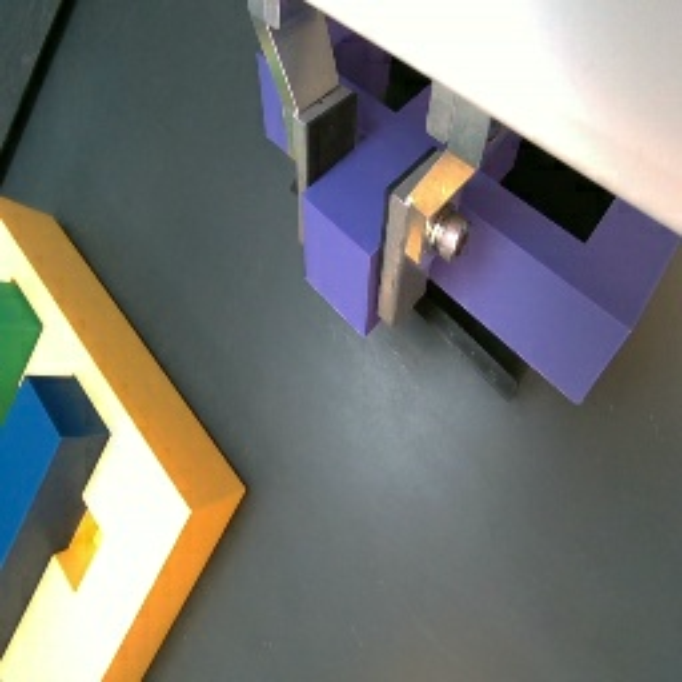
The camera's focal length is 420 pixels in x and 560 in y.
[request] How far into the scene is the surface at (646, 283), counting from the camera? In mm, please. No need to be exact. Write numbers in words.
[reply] one hundred thirty millimetres
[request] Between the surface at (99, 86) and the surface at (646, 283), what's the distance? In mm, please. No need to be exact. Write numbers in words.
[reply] three hundred sixty-two millimetres
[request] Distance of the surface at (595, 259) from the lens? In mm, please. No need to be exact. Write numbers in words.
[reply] one hundred thirty-four millimetres
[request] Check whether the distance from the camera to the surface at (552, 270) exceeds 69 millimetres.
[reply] yes
